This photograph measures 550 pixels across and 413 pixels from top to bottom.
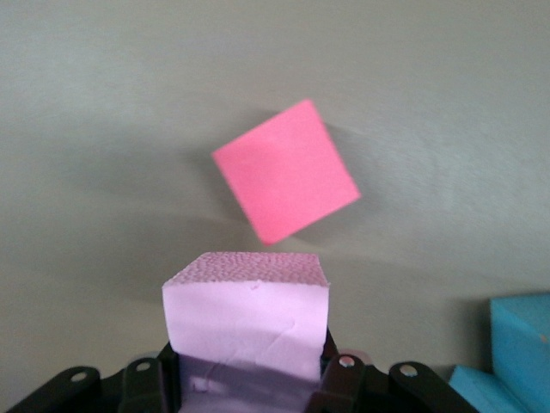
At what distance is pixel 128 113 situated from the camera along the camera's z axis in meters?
0.235

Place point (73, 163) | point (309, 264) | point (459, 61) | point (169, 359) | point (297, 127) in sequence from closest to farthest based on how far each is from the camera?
point (169, 359) < point (309, 264) < point (297, 127) < point (459, 61) < point (73, 163)

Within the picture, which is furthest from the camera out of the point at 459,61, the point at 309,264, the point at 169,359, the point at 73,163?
the point at 73,163

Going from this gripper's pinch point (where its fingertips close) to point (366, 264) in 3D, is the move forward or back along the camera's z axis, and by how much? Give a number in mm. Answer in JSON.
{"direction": "forward", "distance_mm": 79}

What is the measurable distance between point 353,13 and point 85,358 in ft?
1.066

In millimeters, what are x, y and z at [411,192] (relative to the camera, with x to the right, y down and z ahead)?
(95, -11, 234)

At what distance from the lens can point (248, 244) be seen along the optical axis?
245 mm

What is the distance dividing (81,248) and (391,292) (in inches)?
9.26

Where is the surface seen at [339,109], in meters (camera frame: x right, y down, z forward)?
(0.043, -0.068, 0.229)

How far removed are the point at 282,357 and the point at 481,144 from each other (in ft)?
0.659

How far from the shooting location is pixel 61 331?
26.1 cm

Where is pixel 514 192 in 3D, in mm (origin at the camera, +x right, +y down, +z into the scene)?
(167, -11, 231)

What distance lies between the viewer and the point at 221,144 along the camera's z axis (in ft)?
0.772

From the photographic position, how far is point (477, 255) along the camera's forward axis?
239 mm

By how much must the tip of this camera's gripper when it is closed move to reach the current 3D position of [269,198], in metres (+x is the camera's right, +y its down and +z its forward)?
(0.007, -0.065, 0.015)

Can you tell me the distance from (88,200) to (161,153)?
0.066 m

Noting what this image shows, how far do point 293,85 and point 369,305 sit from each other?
168 mm

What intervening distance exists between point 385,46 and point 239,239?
16.7cm

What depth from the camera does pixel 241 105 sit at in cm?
23.1

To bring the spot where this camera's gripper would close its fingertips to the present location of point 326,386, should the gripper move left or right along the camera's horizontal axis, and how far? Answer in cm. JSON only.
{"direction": "right", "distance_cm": 2.5}

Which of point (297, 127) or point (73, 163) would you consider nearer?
point (297, 127)

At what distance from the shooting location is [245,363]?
12.3 centimetres

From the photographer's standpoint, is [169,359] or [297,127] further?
[297,127]

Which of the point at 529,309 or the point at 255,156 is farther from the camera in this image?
the point at 529,309

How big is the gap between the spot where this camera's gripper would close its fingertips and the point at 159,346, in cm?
13.4

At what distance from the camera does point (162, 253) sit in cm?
24.8

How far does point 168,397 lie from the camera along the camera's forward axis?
0.114 metres
